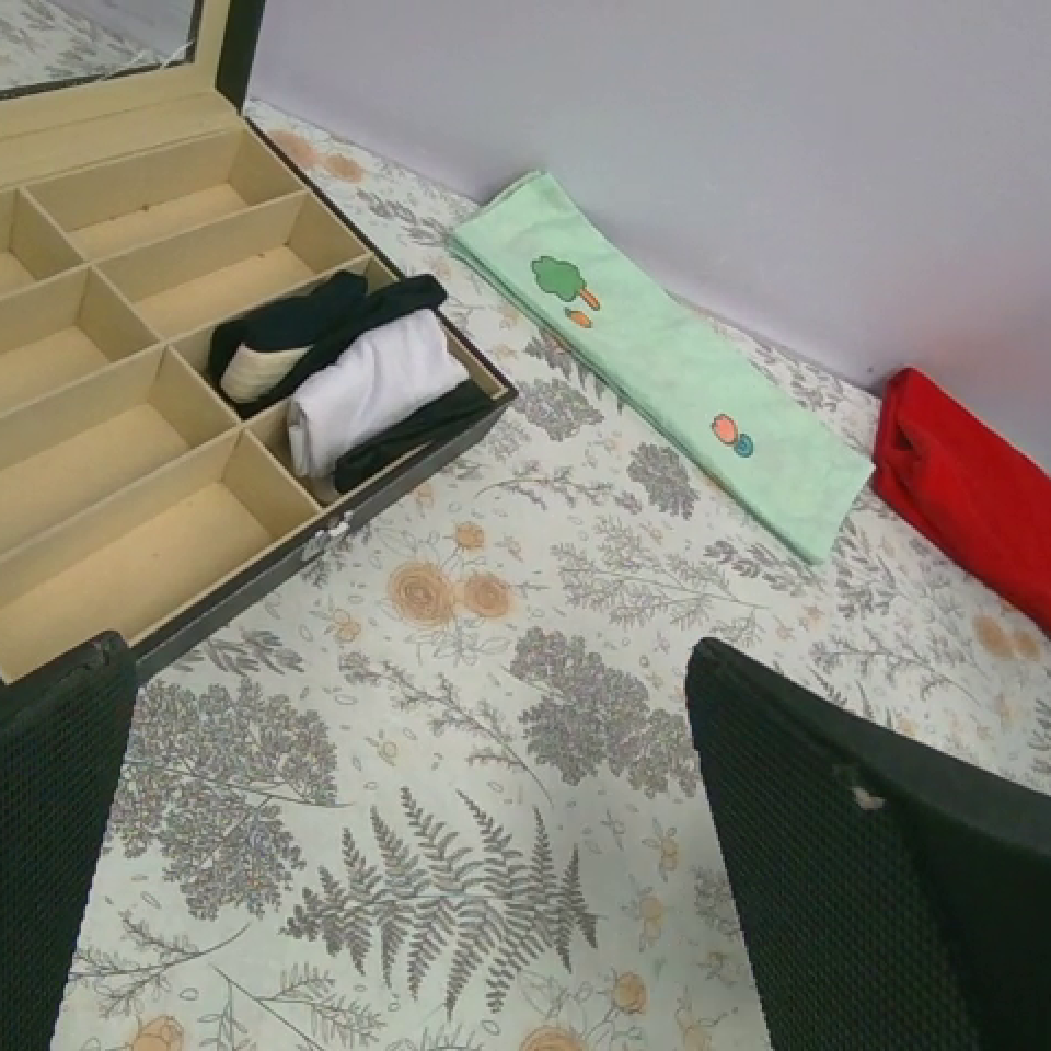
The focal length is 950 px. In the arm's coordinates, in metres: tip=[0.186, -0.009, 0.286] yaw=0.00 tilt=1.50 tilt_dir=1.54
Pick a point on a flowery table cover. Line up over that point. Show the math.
Flowery table cover: at (412, 870)
Going straight down, the gripper lands at: (131, 972)
Offset right in the picture ≈ 0.117 m
Offset up in the picture ≈ 0.053 m
Picture right, in the arm's axes = (cos(yaw), sin(yaw)) = (cos(0.00), sin(0.00)) = (1.000, 0.000)
Picture up, in the arm's axes = (-sin(yaw), cos(yaw)) = (0.000, 1.000)
Move = offset right · picture right + offset up · picture up = 0.117 · (1.000, 0.000) + 0.053 · (0.000, 1.000) = (0.117, 0.053) m
New position = tip + move = (0.186, -0.009) + (0.117, 0.053) = (0.303, 0.044) m
Distance to move = √(0.117² + 0.053²) = 0.128 m
Lined up already (within 0.02 m)? 0.128 ≥ 0.02, so no
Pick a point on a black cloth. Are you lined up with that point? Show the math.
Black cloth: at (465, 403)
Going straight down, the gripper lands at: (131, 972)
Offset right in the picture ≈ 0.119 m
Offset up in the picture ≈ 0.288 m
Picture right, in the arm's axes = (cos(yaw), sin(yaw)) = (cos(0.00), sin(0.00)) = (1.000, 0.000)
Picture up, in the arm's axes = (-sin(yaw), cos(yaw)) = (0.000, 1.000)
Move = offset right · picture right + offset up · picture up = 0.119 · (1.000, 0.000) + 0.288 · (0.000, 1.000) = (0.119, 0.288) m
New position = tip + move = (0.186, -0.009) + (0.119, 0.288) = (0.305, 0.279) m
Distance to move = √(0.119² + 0.288²) = 0.312 m
Lined up (within 0.02 m)? 0.312 ≥ 0.02, so no
